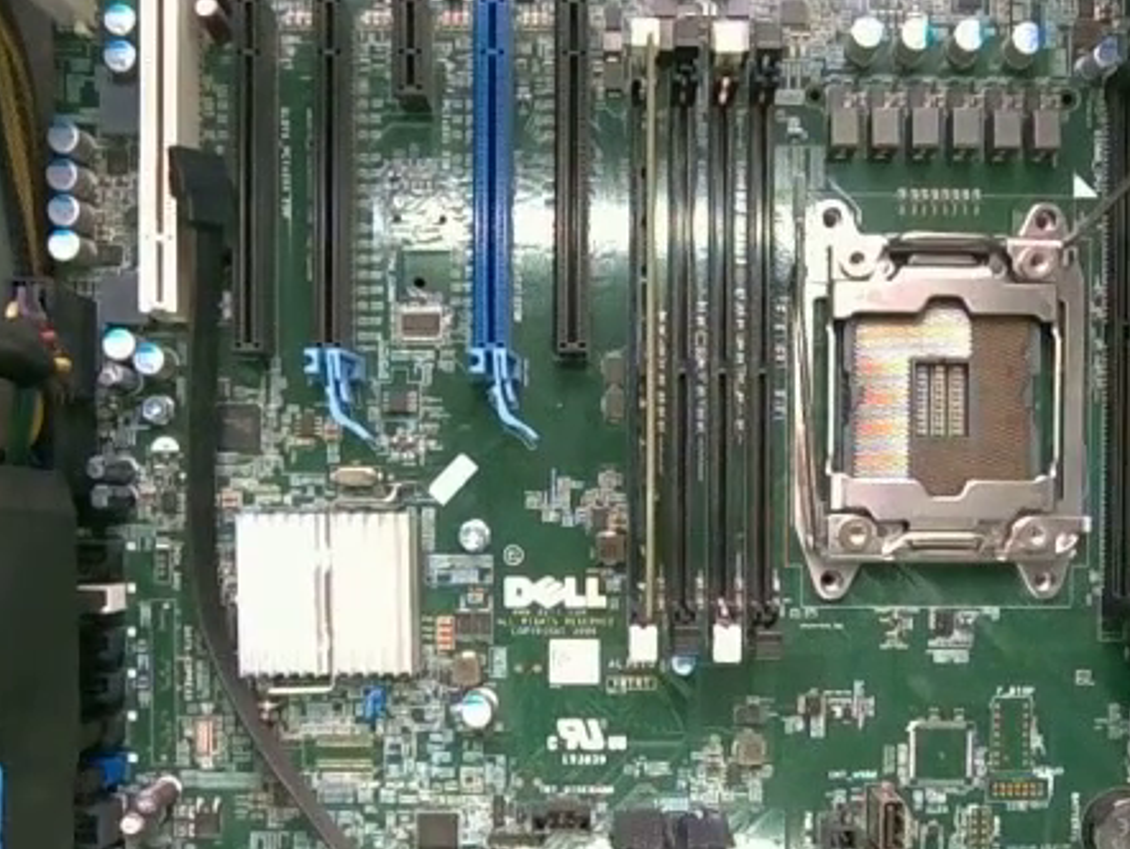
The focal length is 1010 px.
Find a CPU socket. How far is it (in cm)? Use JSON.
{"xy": [936, 341], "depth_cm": 26.1}
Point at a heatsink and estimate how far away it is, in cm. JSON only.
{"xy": [323, 579], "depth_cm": 25.5}
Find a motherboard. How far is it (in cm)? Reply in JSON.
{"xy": [719, 430], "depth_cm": 26.1}
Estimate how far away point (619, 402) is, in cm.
26.3
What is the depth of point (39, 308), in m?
0.23
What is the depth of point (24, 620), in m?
0.22
